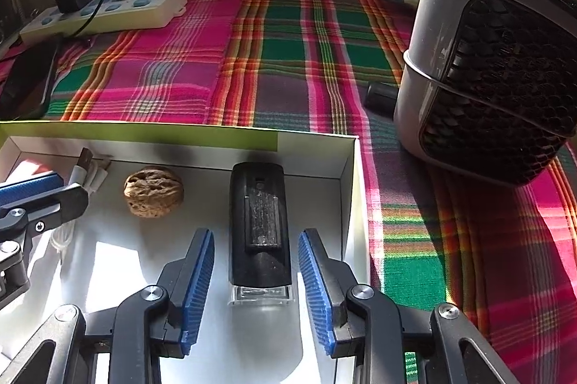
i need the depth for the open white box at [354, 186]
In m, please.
0.125 m
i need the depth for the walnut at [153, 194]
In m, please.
0.132 m
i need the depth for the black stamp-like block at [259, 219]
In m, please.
0.124 m
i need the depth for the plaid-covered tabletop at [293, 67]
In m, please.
0.225 m
